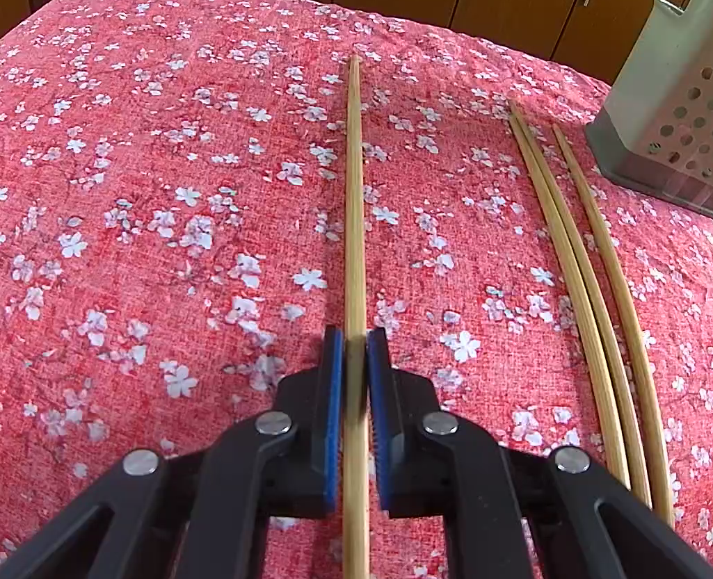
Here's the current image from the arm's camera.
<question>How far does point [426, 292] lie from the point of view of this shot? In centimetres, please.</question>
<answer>14.8 centimetres</answer>
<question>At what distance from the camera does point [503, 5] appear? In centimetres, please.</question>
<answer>103.8 centimetres</answer>
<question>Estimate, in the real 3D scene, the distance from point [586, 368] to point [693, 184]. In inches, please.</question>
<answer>6.6 inches</answer>
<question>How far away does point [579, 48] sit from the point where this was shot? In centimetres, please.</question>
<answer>112.4 centimetres</answer>
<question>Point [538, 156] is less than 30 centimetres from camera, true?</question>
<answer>Yes</answer>
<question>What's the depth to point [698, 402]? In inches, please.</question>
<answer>5.6 inches</answer>
